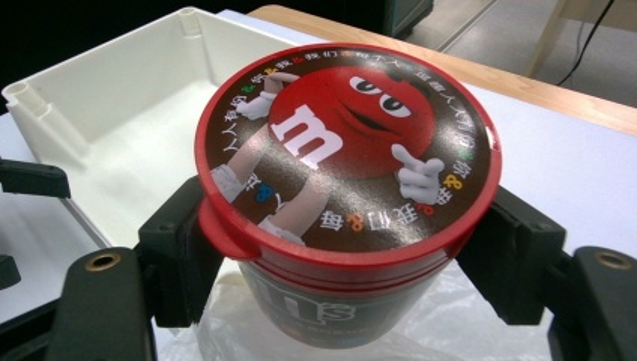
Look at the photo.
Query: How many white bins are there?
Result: There is one white bin.
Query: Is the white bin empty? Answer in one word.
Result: Yes
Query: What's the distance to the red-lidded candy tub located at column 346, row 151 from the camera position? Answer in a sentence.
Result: The depth is 0.071 m.
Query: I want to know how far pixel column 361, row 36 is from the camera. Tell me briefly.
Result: 0.474 m or so.
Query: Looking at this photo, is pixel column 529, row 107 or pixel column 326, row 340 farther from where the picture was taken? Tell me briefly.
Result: Probably pixel column 529, row 107.
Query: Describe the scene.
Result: A black gripper is positioned around a round M&M's tub with a red-rimmed lid showing a red cartoon candy character. The tub stands on a white table with clear plastic beneath it, and an open white bin sits behind it to the left. A wooden table edge and a grey floor are visible in the background.
